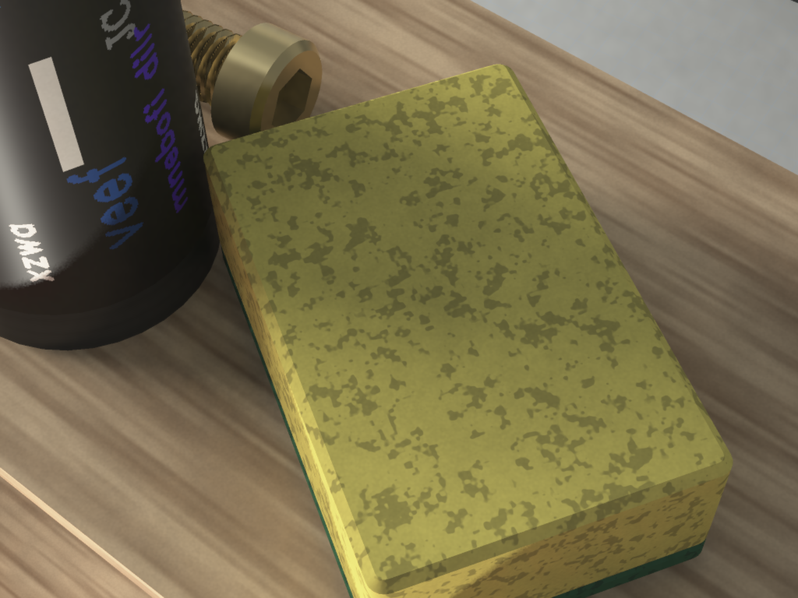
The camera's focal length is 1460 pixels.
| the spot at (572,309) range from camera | 11.7 in |
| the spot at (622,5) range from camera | 81.4 in |
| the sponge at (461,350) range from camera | 11.5 in |
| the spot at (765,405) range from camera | 13.0 in |
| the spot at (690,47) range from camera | 79.4 in |
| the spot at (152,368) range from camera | 13.4 in |
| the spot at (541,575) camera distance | 11.2 in |
